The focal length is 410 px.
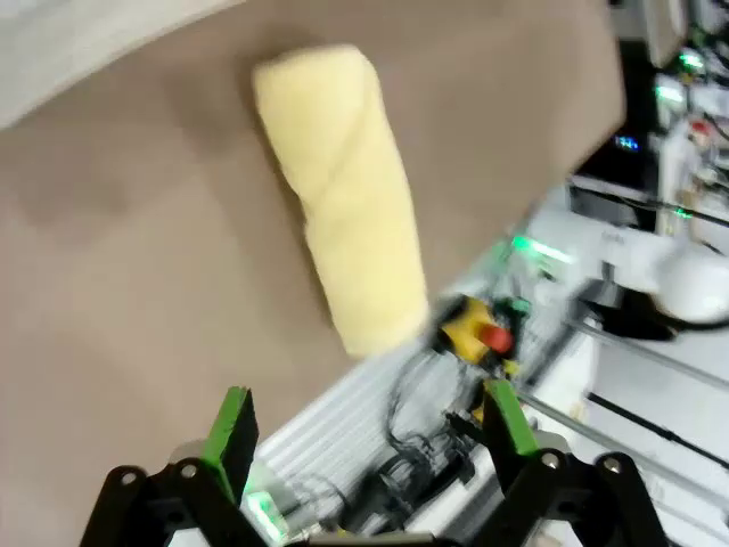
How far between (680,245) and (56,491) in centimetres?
88.2

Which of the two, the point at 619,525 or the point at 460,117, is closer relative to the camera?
the point at 619,525

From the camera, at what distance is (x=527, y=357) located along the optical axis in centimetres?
92.6

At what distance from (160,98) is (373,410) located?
0.550 m

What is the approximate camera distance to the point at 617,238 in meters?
0.652

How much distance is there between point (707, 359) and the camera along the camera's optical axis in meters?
1.946

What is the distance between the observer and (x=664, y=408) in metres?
1.864

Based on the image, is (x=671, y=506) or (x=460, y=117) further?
(x=671, y=506)

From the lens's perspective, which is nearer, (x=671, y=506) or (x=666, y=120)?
(x=666, y=120)

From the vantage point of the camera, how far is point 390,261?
0.278 m

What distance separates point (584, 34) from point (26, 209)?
2.397ft

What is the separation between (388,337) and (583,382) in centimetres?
113.4

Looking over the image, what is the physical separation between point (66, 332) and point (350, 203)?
205 millimetres

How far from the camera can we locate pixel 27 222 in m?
0.188

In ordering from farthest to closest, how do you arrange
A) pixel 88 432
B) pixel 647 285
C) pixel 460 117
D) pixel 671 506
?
pixel 671 506
pixel 647 285
pixel 460 117
pixel 88 432

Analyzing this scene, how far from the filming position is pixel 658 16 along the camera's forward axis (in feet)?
3.613

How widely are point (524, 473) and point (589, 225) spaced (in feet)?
2.451

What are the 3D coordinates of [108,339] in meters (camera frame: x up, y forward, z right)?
(-0.040, 0.240, -0.171)

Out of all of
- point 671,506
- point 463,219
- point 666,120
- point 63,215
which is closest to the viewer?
point 63,215

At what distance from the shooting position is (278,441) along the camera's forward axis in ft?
1.770

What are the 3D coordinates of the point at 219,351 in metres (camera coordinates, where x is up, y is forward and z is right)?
(-0.054, 0.294, -0.108)

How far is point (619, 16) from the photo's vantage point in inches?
67.19

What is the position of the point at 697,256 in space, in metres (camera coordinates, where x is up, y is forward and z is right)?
(0.037, 0.507, 0.534)
